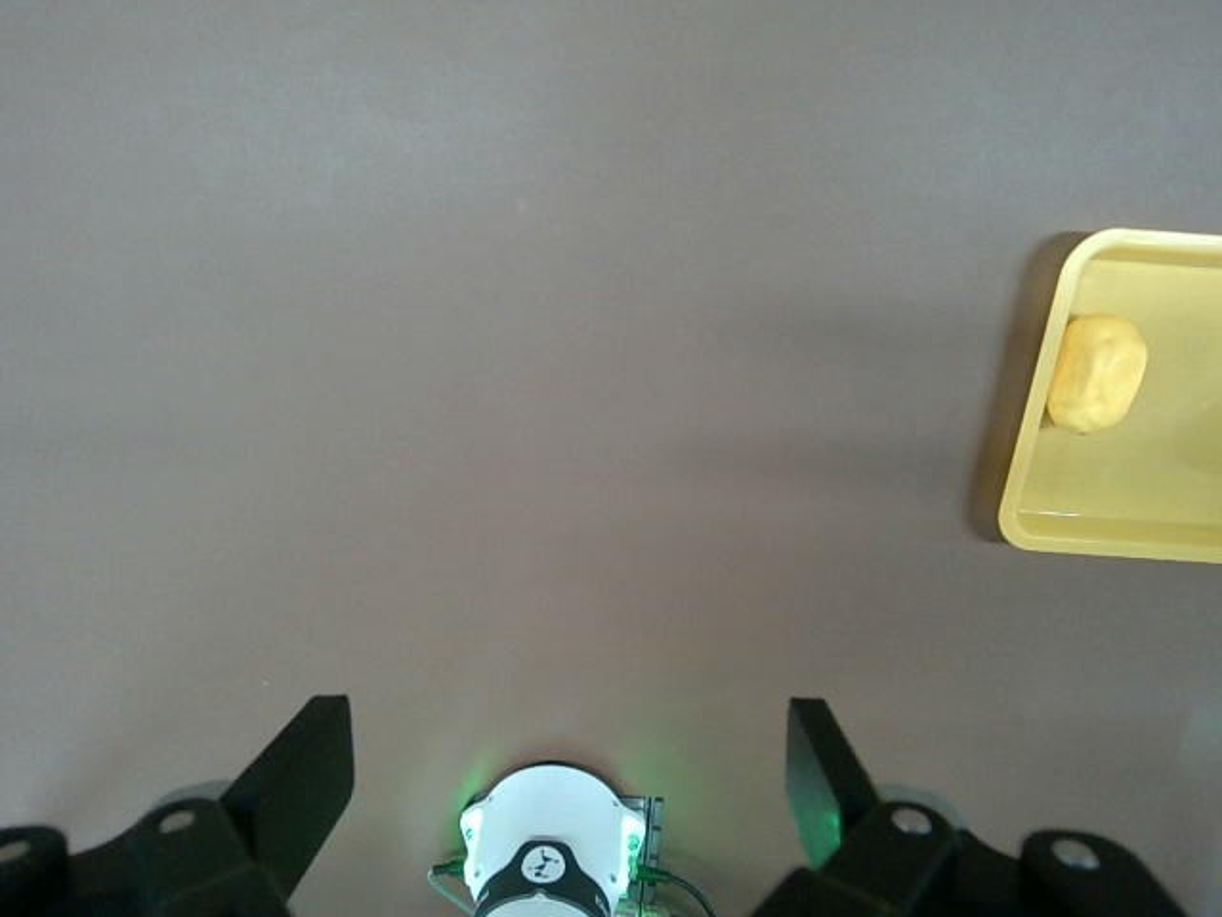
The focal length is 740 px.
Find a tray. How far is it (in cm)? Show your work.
Location: (1131, 488)
Opposite edges: (1110, 230), (1110, 554)
Size in the image = 554 − 230 = 324 px
True size ≈ 26.4 cm
Depth = focal length × true size ÷ size in the image = 740 × 26.4 ÷ 324 = 60.3 cm
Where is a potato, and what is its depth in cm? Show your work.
Location: (1100, 362)
Opposite edges: (1083, 432), (1113, 315)
Size in the image = √((1113 − 1083)² + (432 − 315)²) = 121 px
True size ≈ 8.9 cm
Depth = focal length × true size ÷ size in the image = 740 × 8.9 ÷ 121 = 54.4 cm
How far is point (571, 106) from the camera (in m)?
0.541
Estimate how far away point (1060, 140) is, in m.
0.535
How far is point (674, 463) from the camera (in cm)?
62.2
